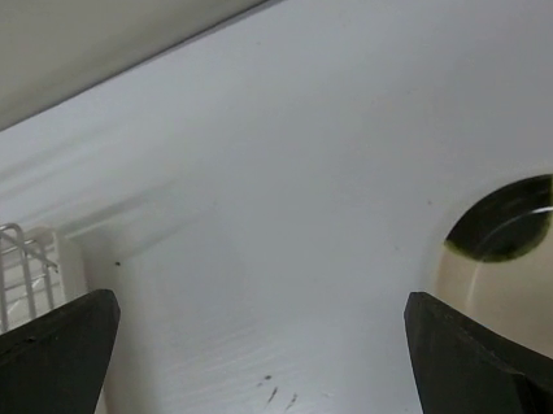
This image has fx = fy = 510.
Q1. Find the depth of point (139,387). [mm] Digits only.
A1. 351

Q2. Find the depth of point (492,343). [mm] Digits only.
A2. 100

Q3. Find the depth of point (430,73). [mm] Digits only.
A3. 371

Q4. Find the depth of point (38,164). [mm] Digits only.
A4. 445

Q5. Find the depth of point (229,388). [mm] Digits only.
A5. 333

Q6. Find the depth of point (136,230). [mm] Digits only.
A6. 395

